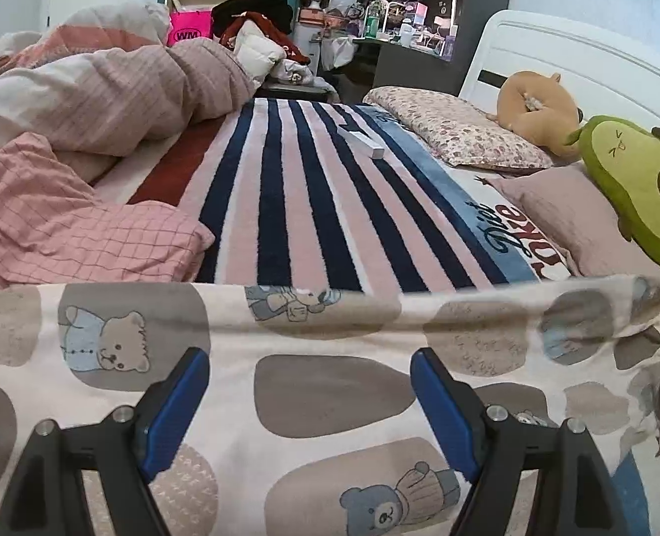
closer one? point x=127, y=345 / point x=452, y=444 point x=452, y=444
Please compute the straight-line distance between point x=332, y=433 and point x=142, y=178. [inches] Just the number. 16.6
For the log: distance between point x=123, y=377 and point x=452, y=444? [inches] Just the number. 7.5
Is it the case that point x=142, y=178 is closer to the camera than point x=123, y=377? No.
Which is nearer in depth, point x=332, y=433 or point x=512, y=273? point x=332, y=433
Determine whether point x=568, y=249 is located at a distance greater than 10 in from the camera. Yes.
dist point x=512, y=273 to point x=568, y=249? [inches] Just the number. 7.2
